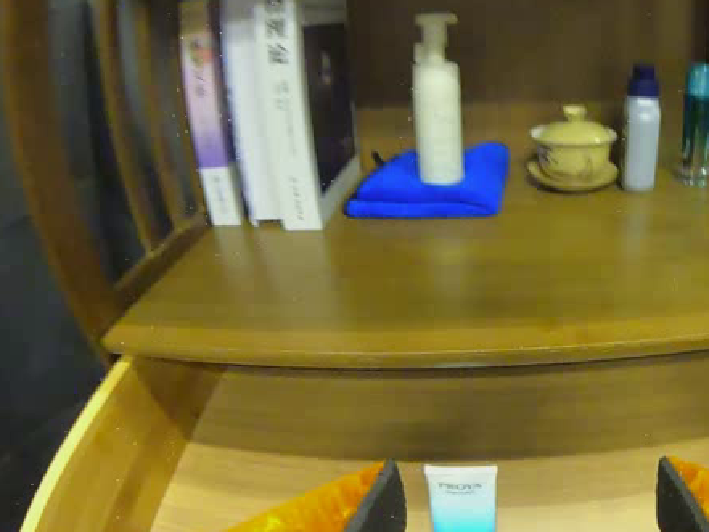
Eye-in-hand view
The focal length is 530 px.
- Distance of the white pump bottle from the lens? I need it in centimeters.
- around 44.9 centimetres
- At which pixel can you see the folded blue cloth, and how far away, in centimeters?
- 431,201, 45.2 centimetres
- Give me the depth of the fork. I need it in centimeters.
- fork not visible
